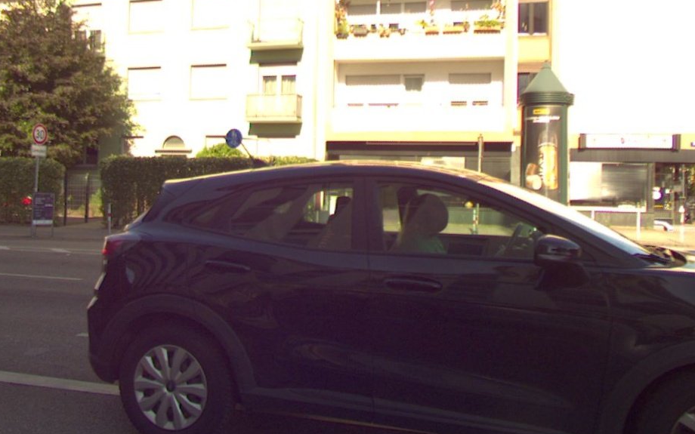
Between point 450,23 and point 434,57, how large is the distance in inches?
79.9

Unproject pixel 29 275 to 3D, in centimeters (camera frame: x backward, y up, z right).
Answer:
(-1121, -90, -489)

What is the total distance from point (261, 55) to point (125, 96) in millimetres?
6588

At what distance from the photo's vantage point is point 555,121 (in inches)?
942

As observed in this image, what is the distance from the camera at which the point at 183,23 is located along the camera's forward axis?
31.5 metres

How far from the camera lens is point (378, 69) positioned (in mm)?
30151

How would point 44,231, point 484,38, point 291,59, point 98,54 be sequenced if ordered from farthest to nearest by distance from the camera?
point 98,54
point 291,59
point 484,38
point 44,231

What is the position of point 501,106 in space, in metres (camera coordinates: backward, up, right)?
(-29.47, 4.11, 5.78)

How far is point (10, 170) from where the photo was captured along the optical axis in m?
25.1

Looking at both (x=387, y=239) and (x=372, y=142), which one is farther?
(x=372, y=142)

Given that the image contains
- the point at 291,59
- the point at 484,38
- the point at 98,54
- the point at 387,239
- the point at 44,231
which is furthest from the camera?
the point at 98,54

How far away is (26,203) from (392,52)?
14557 millimetres

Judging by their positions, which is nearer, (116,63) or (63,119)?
(63,119)

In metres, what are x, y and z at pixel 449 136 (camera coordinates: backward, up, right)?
(-28.61, 2.94, 3.74)

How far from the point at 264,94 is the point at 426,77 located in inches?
263

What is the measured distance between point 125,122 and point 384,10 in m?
12.1

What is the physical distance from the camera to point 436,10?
2976 centimetres

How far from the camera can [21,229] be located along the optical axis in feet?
83.1

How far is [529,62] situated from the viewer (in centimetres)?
3106

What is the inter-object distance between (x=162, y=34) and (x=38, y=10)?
5.25 metres

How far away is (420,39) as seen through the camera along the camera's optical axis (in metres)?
28.7

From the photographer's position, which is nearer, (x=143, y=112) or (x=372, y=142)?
(x=372, y=142)

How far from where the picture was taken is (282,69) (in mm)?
30645
